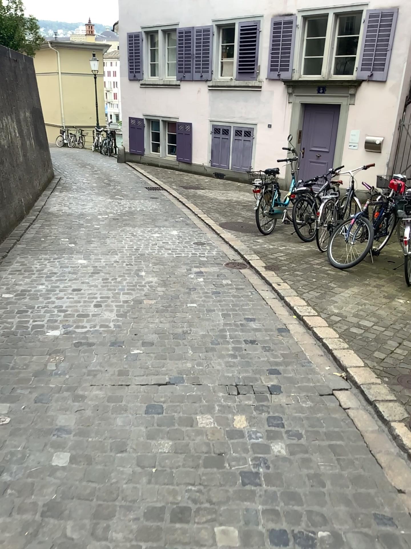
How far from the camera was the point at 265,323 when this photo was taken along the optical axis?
3.81 meters

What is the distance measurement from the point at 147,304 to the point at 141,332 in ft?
1.86

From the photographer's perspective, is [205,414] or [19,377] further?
[19,377]

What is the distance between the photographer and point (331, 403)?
8.90 ft

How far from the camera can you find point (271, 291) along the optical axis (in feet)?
14.9

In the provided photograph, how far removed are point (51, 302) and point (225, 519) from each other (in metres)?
2.62

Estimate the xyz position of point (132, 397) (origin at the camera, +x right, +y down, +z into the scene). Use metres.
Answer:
(-0.42, 0.75, 2.65)

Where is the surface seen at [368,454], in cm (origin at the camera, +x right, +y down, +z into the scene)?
(82, 93, 228)

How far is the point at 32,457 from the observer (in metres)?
2.10

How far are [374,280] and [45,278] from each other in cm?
341

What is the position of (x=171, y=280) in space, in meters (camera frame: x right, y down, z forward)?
(-0.34, 0.13, 4.68)

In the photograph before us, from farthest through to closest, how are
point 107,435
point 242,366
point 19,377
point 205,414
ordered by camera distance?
point 242,366
point 19,377
point 205,414
point 107,435

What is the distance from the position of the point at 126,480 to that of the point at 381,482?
1.17 meters

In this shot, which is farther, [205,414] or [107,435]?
[205,414]

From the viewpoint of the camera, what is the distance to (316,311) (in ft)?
13.3

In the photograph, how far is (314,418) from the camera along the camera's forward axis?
256cm

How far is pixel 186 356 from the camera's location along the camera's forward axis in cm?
318

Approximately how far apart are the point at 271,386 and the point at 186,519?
1.18 m

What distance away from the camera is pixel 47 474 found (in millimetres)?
2014

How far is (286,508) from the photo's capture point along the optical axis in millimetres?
1919

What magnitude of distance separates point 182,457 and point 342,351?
5.20 ft

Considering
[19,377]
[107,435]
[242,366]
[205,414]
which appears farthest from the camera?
[242,366]
